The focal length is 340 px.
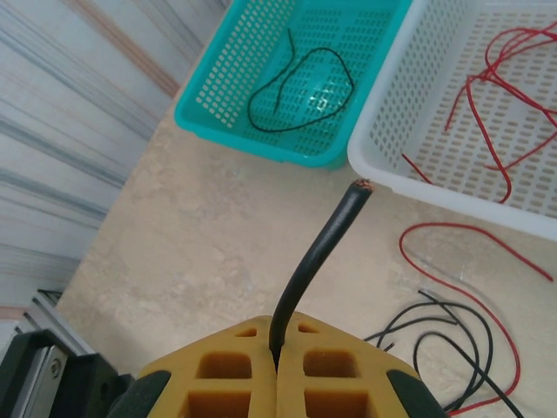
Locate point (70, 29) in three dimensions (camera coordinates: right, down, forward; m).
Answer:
(-0.328, -0.284, 0.543)

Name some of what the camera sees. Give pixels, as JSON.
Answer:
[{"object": "black cable", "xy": [324, 248]}]

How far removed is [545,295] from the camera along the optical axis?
0.337 meters

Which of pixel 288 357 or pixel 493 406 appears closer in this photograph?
pixel 288 357

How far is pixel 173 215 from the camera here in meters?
0.567

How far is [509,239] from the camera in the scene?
36.4cm

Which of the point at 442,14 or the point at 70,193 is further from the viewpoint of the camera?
the point at 70,193

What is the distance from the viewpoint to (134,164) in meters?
0.719

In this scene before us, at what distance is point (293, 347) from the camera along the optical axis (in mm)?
73

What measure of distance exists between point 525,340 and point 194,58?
2.457 feet

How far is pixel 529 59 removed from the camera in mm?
406

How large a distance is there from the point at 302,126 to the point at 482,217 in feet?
0.925

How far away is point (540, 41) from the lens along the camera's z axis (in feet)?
1.337

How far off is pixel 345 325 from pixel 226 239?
20.9 centimetres

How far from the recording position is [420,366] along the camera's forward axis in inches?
14.18

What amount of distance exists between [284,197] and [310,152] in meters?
0.074

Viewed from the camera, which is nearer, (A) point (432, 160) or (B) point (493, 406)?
(B) point (493, 406)

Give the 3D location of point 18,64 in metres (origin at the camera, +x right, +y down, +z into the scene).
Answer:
(-0.383, -0.211, 0.506)
